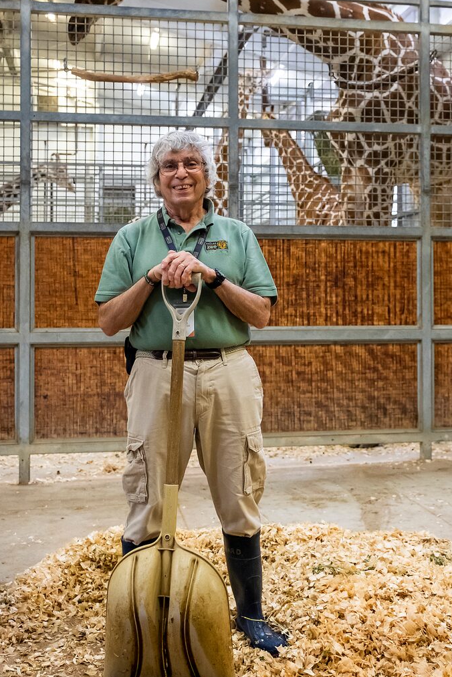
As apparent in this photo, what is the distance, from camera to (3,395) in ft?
15.6

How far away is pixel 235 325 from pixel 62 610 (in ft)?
4.44

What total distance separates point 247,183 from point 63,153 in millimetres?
1421

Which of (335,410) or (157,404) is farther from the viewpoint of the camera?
(335,410)

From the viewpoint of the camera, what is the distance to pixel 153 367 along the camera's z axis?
2.32 meters

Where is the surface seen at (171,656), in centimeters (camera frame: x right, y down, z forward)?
(-16, 95, 212)

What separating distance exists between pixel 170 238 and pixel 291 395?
285 centimetres

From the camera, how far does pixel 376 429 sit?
16.8 feet

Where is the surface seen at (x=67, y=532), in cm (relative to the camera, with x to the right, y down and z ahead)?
(-84, 103, 376)

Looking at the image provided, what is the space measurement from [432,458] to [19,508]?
10.0ft

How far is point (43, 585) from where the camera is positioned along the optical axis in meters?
2.95

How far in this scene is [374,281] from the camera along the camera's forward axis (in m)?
5.08

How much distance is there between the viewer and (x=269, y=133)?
648 centimetres

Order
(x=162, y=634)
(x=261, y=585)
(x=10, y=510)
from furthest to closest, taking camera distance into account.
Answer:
(x=10, y=510), (x=261, y=585), (x=162, y=634)

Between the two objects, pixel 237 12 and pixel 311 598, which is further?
pixel 237 12

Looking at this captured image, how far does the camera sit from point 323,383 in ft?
16.5

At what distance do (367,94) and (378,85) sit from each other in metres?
0.12

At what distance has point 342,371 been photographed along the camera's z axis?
5.05m

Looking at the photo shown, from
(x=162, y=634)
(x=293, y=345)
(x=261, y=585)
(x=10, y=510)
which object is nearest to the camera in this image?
(x=162, y=634)

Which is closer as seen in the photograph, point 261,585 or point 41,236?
point 261,585

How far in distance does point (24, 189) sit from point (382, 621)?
11.6 feet

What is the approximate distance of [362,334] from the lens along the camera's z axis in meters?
5.01

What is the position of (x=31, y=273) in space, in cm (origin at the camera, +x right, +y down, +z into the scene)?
(-131, -44, 471)
